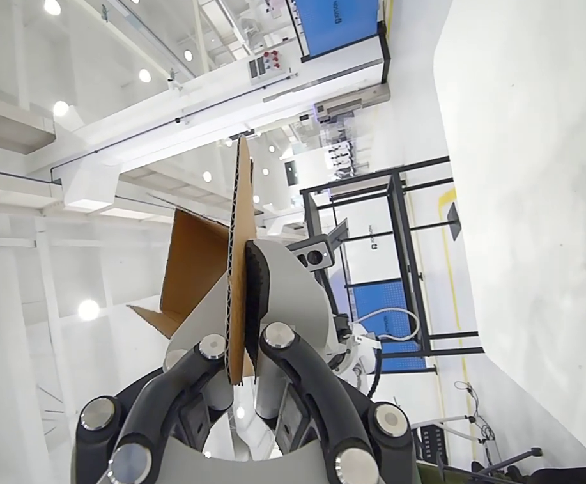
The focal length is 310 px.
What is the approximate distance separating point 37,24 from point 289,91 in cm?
305.8

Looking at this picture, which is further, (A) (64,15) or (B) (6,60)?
(A) (64,15)

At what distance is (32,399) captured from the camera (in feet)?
8.487

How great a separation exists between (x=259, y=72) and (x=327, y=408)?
4200mm

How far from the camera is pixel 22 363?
261.7 cm

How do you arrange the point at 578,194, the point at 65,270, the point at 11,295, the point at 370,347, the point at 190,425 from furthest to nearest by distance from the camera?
the point at 65,270
the point at 11,295
the point at 370,347
the point at 578,194
the point at 190,425

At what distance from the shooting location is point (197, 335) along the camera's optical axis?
9.1 centimetres

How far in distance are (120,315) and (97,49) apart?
3602mm

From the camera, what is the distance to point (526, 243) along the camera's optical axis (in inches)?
16.33

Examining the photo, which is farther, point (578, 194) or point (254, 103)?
point (254, 103)

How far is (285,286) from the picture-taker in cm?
10.1

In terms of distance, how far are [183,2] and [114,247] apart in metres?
4.143

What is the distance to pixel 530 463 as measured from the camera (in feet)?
6.425

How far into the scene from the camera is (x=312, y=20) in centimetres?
347.8

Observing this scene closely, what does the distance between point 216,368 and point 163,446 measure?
0.024 metres

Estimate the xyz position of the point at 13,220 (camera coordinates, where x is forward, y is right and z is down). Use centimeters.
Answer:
(290.0, -296.9, -23.8)

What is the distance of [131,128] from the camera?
135.18 inches

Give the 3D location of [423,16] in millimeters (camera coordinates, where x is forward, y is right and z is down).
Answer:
(2548, 1042, -1811)

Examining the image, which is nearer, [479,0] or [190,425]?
[190,425]

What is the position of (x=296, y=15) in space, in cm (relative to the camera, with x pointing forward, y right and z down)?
(337.7, 2.8, -246.7)

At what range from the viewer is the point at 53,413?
274.8cm

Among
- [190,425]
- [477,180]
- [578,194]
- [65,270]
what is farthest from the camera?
[65,270]

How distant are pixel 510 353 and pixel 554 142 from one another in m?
0.347
